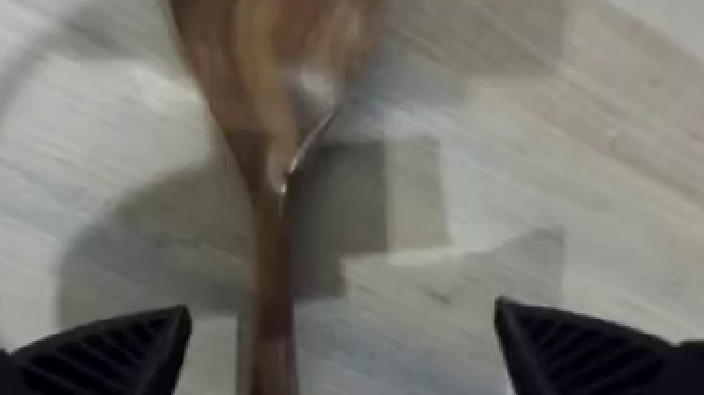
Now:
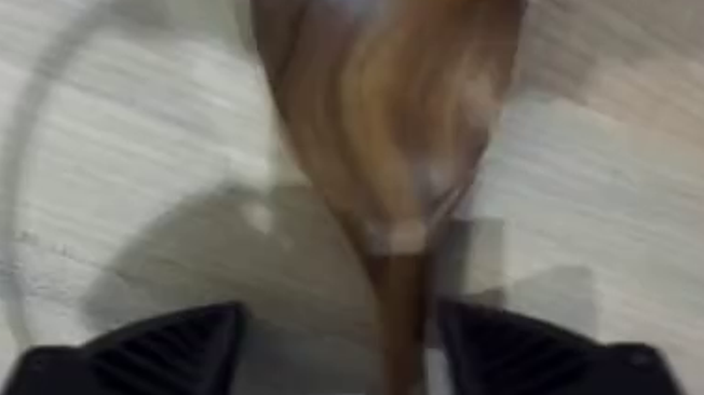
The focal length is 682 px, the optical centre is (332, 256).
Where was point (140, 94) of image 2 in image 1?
[56, 6]
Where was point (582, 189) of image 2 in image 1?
[431, 132]
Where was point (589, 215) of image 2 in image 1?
[436, 155]
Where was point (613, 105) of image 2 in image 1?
[459, 64]
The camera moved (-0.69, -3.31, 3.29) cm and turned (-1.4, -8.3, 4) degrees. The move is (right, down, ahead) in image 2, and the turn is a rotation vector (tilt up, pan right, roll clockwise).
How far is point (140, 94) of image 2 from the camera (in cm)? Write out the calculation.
Same point in image 1: (56, 6)
Lens distortion: small
With the camera's turn undone = (56, 6) rotated by (1.4, 8.3, -4) degrees = (147, 15)
Shift in y = 15 - 94 = -79 px
Pixels from centre = 15 - 256 = -241 px
Depth = (focal length * move down - pixels from centre * move ahead) / shift = (682 * (-3.31) - (-241) * 3.29) / (-79) = (-2257.42 - (-792.89)) / (-79) = -1464.53 / (-79) = 18.5 cm
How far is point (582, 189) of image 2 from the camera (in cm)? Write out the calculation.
Same point in image 1: (431, 132)
Lens distortion: small
With the camera's turn undone = (431, 132) rotated by (1.4, 8.3, -4) degrees = (526, 100)
Shift in y = 100 - 189 = -89 px
Pixels from centre = 100 - 256 = -156 px
Depth = (focal length * move down - pixels from centre * move ahead) / shift = (682 * (-3.31) - (-156) * 3.29) / (-89) = (-2257.42 - (-513.24)) / (-89) = -1744.18 / (-89) = 19.6 cm
